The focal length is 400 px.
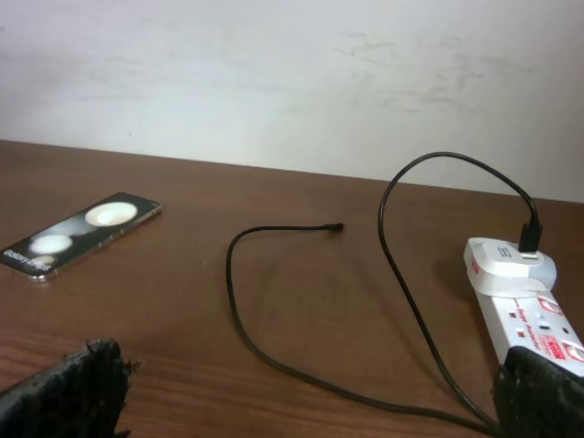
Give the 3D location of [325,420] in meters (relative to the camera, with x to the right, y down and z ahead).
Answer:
(0.023, 0.135, 0.264)

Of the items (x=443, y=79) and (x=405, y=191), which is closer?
(x=443, y=79)

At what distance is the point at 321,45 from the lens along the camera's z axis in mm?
541

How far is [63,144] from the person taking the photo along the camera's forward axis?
679mm

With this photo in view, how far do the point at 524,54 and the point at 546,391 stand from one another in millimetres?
564

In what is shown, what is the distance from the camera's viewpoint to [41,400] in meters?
0.07

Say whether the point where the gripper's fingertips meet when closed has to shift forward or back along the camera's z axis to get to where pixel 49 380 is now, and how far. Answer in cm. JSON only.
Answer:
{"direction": "back", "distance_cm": 2.1}

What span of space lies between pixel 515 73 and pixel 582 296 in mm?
308

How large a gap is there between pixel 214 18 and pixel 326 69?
0.552 feet

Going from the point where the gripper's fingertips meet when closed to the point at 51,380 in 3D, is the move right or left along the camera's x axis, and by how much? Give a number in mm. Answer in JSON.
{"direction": "left", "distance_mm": 49}

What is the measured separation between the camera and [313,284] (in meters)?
0.39

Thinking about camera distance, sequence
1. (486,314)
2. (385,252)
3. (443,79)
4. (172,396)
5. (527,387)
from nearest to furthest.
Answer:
(527,387) < (172,396) < (486,314) < (385,252) < (443,79)

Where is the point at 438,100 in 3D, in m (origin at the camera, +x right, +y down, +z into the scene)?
(0.210, -0.169, 0.550)

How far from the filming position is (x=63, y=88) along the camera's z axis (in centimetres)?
62.9

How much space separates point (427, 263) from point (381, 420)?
0.20 metres

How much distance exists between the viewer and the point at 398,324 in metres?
0.34

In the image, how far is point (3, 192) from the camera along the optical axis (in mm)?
533

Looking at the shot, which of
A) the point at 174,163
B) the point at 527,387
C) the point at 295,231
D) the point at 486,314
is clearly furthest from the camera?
the point at 174,163

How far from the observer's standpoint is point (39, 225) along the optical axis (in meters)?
0.47

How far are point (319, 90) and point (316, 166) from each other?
0.383 feet

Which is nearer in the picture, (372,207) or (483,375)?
(483,375)

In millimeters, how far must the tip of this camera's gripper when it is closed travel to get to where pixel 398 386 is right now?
226

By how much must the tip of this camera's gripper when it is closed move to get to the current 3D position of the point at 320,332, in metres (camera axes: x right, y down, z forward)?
(0.019, 0.062, 0.239)

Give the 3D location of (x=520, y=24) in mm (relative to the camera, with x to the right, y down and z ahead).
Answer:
(296, -252, 489)

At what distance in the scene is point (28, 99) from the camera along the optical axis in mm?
648

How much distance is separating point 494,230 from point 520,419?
1.525 feet

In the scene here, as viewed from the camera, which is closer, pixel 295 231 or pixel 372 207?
pixel 295 231
